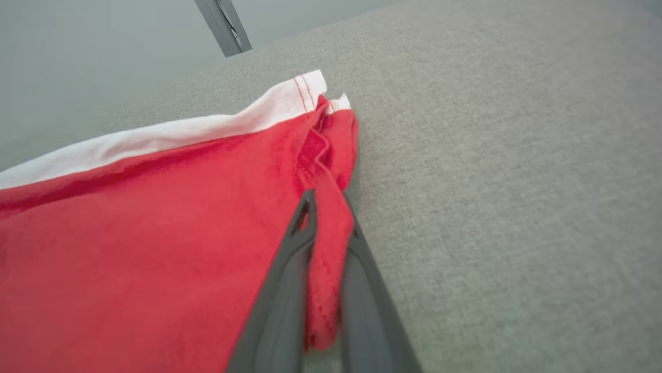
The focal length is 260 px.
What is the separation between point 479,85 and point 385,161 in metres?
0.084

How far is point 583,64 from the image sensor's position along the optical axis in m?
0.157

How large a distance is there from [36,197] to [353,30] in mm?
277

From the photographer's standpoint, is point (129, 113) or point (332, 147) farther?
point (129, 113)

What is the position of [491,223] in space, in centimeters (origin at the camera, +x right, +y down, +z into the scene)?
(6.9, 1.6, 11.2)

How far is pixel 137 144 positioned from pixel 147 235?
5.8cm

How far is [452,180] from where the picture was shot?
0.414 feet

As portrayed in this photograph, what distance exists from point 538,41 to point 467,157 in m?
0.126

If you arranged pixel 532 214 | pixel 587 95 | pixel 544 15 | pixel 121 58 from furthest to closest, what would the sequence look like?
pixel 121 58, pixel 544 15, pixel 587 95, pixel 532 214

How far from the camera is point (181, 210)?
0.129 m

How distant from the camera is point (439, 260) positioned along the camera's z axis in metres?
0.107

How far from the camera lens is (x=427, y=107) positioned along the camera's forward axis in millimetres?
158

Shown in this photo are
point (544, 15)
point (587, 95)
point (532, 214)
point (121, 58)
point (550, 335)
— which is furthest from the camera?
point (121, 58)

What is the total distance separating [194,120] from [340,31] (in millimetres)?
187

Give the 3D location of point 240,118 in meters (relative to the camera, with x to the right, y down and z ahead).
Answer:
(-0.053, -0.040, 0.150)

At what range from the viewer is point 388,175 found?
0.442 ft

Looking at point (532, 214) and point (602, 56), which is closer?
point (532, 214)

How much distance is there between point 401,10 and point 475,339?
0.285m

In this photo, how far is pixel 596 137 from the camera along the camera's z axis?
12.5 centimetres

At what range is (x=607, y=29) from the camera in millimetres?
176

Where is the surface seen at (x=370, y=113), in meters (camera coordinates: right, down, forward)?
(0.025, -0.046, 0.165)

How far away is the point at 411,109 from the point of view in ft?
0.525

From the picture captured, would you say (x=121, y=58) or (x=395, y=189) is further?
(x=121, y=58)
